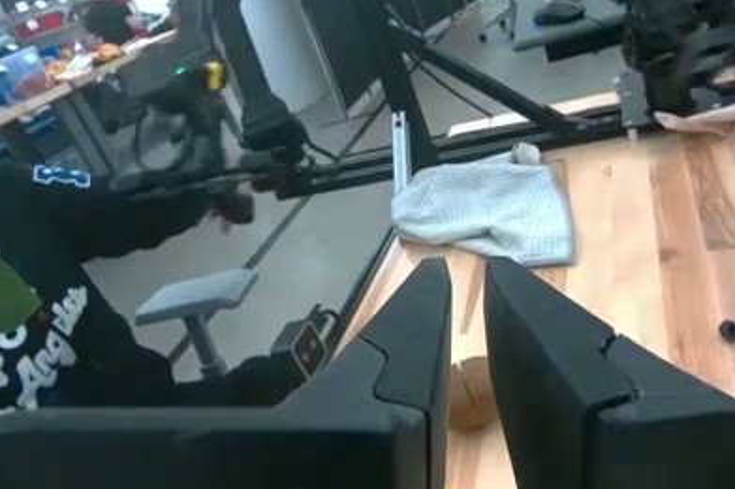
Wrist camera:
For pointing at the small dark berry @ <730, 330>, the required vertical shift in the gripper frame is down.
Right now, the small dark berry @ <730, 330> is 18 inches from the gripper tips.
